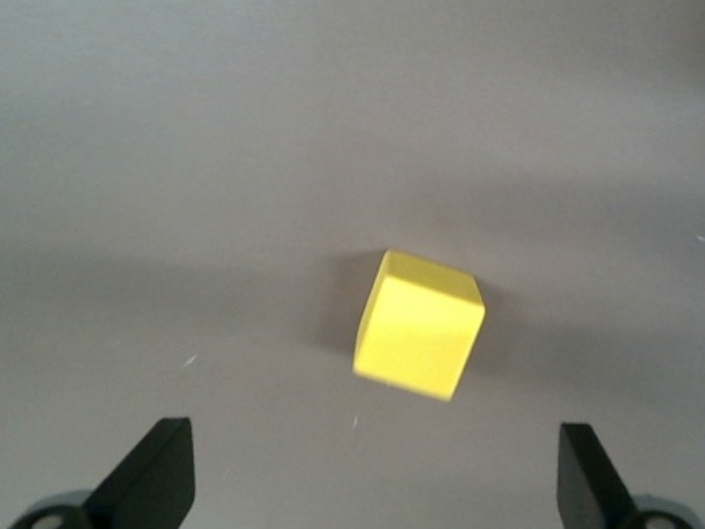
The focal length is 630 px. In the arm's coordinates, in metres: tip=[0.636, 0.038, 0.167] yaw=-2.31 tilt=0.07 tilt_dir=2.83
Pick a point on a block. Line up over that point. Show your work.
Block: pixel (419, 325)
Where the gripper would land: (388, 294)
Offset right in the picture ≈ 0.014 m
Offset up in the picture ≈ -0.016 m
Picture right, in the arm's axes = (cos(yaw), sin(yaw)) = (cos(-2.31), sin(-2.31)) = (-0.674, -0.739)
Picture up, in the arm's axes = (-sin(yaw), cos(yaw)) = (0.739, -0.674)
Move = offset right · picture right + offset up · picture up = 0.014 · (-0.674, -0.739) + (-0.016) · (0.739, -0.674) = (-0.021, 0.000) m
Target = tip + move = (0.636, 0.038) + (-0.021, 0.000) = (0.615, 0.038) m
Distance to move = √((-0.021)² + 0.000²) = 0.021 m
Lined up before moving (within 0.02 m)? 0.021 ≥ 0.02, so no
